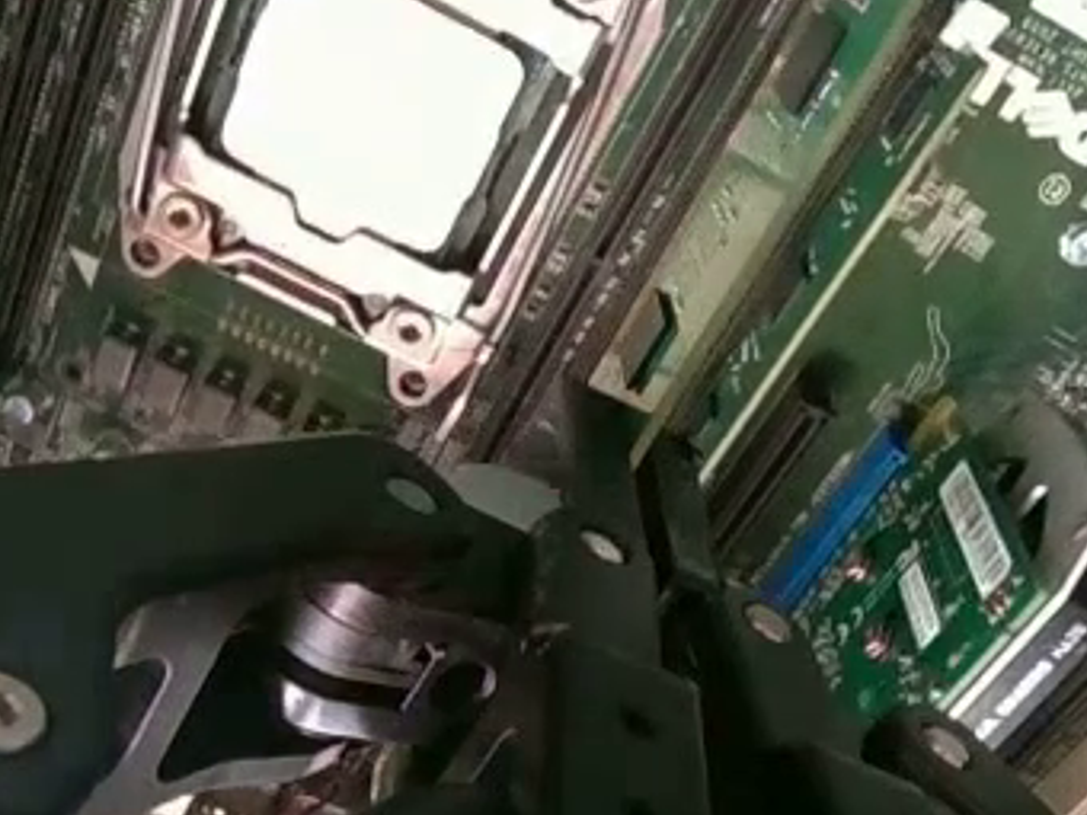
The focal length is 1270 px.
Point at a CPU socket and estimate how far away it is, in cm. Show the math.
Position in the image: (407, 46)
Edge pixels: (165, 32), (594, 162)
Span in pixels = sqrt((594 - 165)^2 + (162 - 32)^2) = 448 px
True span ≈ 7.6 cm
Depth = focal length * true span / span in pixels = 1270 * 7.6 / 448 = 21.5 cm
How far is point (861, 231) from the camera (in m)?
0.195
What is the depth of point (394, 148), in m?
0.217
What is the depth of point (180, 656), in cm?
9.9
